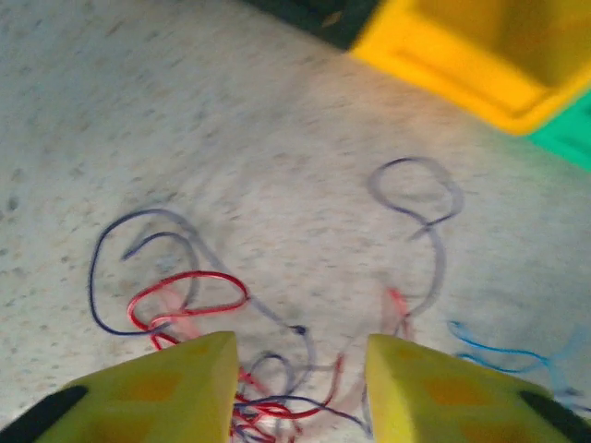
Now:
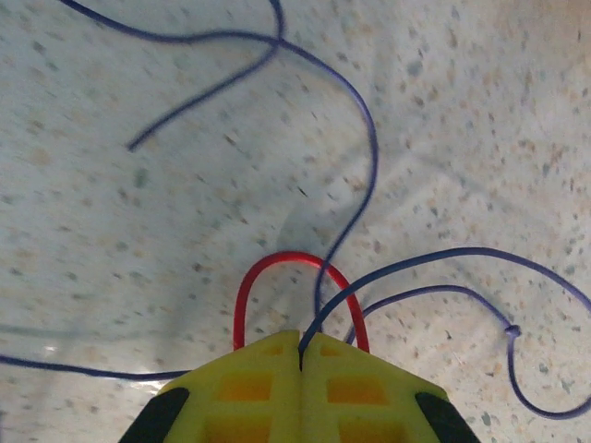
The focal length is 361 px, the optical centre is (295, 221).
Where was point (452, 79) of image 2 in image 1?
[227, 120]
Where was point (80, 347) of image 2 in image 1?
out of view
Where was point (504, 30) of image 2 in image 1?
[257, 87]
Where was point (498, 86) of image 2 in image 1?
[258, 121]
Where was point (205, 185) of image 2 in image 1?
[63, 203]
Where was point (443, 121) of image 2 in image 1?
[225, 146]
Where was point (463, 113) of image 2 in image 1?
[237, 140]
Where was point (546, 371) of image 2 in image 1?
[318, 295]
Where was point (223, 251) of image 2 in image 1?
[83, 245]
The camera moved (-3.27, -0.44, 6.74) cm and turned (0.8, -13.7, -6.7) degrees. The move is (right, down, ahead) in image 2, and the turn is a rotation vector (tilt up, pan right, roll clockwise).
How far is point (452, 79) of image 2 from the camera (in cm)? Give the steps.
Same point in image 1: (227, 120)
Lens distortion: small
Without the rotation = (227, 120) rotated by (-0.8, 13.7, 6.7) degrees = (326, 125)
Disparity in x = 326 − 452 = -126 px
Pixels from centre = 326 − 295 = 31 px
Depth = (focal length × move right − pixels from centre × move ahead) / disparity = (361 × (-3.27) − 31 × 6.74) / (-126) = (-1180.47 − 208.94) / (-126) = -1389.41 / (-126) = 11.0 cm
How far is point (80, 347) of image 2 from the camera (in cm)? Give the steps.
Same point in image 1: out of view, so can't triangulate
Depth by eye ≈ 10.2 cm
